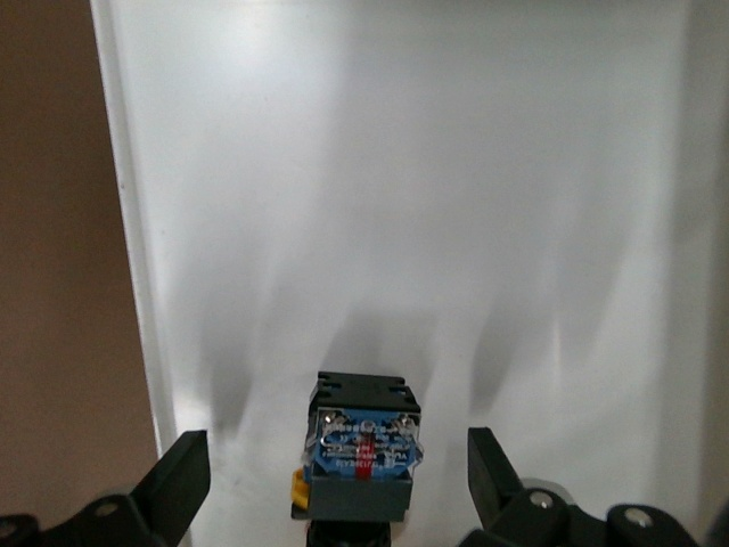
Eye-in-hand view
Operator: How far into the scene is the button at 362,447, counting from the camera?
Robot: 0.134 m
Operator: how far away is the spot at pixel 630,31 from the button at 362,447
Robot: 0.168 m
Operator: Quick one: depth of the spot at pixel 346,223?
Robot: 0.155 m
Operator: Need depth of the spot at pixel 458,368 from the camera.
Robot: 0.170 m
Operator: Measure the straight-line distance from the spot at pixel 707,248 to the spot at pixel 111,278.
Robot: 0.227 m
Operator: What's the distance between the spot at pixel 608,210 and the spot at pixel 458,368?
Robot: 0.082 m
